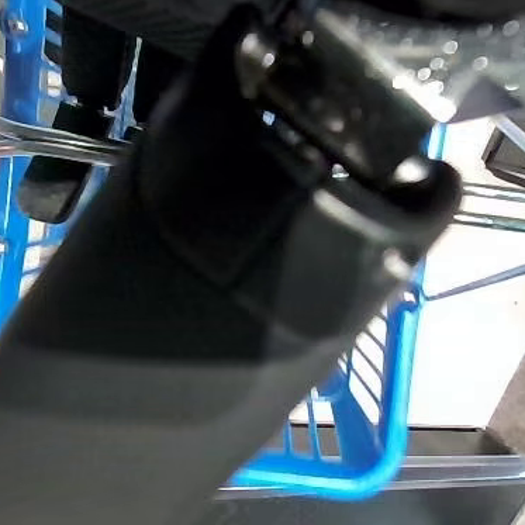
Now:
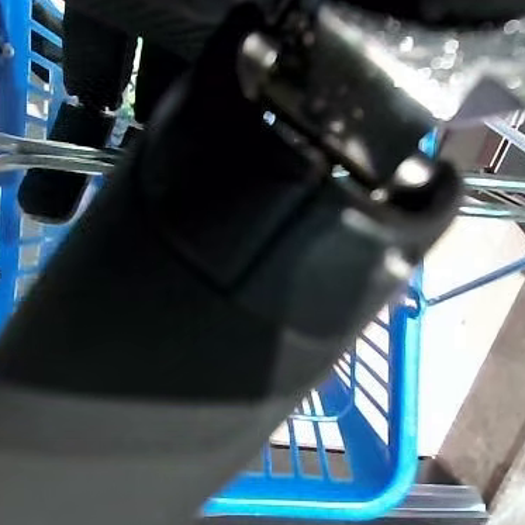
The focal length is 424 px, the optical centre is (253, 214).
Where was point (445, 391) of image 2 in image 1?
[496, 369]
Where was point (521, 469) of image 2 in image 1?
out of view
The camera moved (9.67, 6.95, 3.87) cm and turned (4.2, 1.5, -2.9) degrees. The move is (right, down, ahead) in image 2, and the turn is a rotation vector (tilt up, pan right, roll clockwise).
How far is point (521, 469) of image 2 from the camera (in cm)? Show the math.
Same point in image 1: out of view, so can't triangulate
Depth ≈ 85.3 cm
